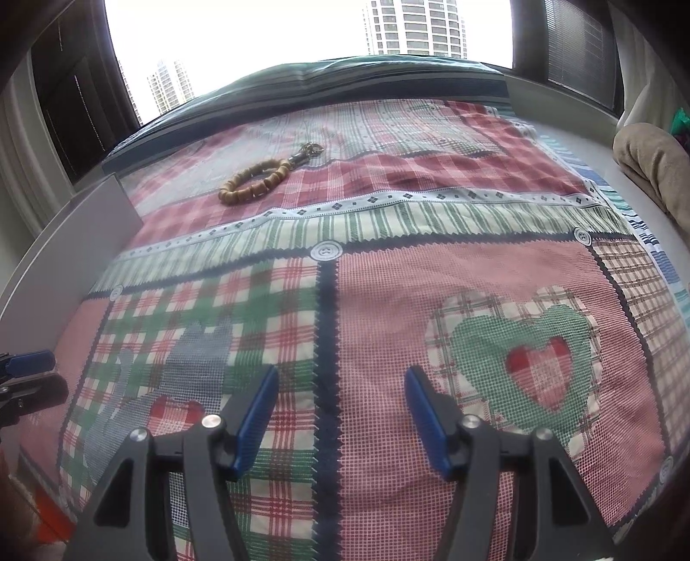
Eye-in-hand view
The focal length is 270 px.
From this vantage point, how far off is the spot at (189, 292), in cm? 19.6cm.
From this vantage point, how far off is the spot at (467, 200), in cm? 21.5cm.
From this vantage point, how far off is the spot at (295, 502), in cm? 9.8cm.
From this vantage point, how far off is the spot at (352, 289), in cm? 16.8cm.
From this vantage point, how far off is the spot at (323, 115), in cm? 46.2cm.
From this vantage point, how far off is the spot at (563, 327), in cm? 12.4cm.
